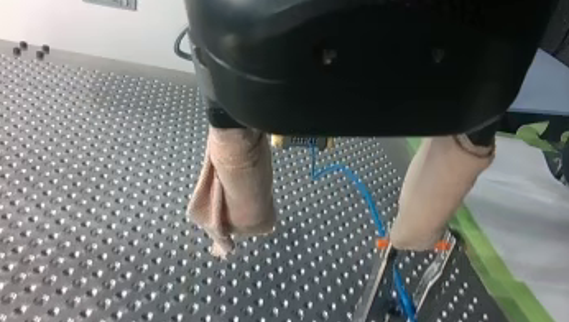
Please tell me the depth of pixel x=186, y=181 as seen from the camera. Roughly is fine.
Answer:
Somewhere near 52 cm.
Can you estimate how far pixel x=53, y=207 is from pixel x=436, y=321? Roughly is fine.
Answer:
I'd say 34 cm.
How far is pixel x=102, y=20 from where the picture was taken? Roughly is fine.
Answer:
About 116 cm.
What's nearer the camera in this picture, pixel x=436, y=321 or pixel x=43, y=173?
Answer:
Pixel x=436, y=321 sits closer.
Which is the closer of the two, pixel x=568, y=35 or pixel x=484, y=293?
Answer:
Should be pixel x=484, y=293.
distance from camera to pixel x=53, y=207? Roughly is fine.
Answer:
44 cm or so.
